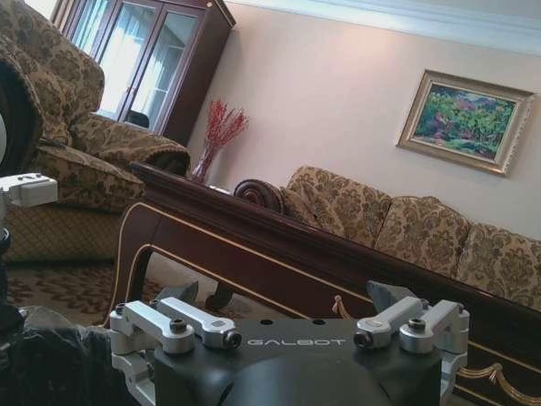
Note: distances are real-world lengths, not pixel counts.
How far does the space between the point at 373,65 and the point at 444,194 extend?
1218mm

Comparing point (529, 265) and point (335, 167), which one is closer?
point (529, 265)

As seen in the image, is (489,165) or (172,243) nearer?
(172,243)

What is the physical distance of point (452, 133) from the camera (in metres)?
2.748

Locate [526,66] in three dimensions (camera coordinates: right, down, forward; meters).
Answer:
(1.918, -1.019, 2.675)

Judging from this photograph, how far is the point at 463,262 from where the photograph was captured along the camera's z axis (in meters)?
2.321

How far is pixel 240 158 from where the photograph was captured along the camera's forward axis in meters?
3.218

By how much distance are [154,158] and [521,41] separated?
2.846 meters

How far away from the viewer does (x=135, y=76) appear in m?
3.150

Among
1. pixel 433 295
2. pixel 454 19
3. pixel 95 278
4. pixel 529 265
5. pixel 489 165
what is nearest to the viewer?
pixel 433 295

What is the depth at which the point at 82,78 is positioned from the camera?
185.2cm

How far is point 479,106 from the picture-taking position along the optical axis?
2.711 m

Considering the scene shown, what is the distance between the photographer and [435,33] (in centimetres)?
289.3

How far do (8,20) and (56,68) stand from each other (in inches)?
10.29

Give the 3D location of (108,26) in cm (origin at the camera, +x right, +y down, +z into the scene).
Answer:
(-152.1, -165.6, 332.1)

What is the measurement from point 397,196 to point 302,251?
7.192 ft

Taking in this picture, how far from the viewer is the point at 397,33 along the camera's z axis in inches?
117.25

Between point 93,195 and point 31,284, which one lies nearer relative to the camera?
point 31,284

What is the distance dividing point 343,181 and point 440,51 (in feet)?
4.445

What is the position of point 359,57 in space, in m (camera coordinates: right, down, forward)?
(0.757, -1.236, 3.042)

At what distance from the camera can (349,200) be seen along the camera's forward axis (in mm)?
2585

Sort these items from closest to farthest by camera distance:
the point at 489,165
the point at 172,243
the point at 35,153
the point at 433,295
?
the point at 433,295
the point at 172,243
the point at 35,153
the point at 489,165

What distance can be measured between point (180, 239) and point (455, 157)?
8.106 feet
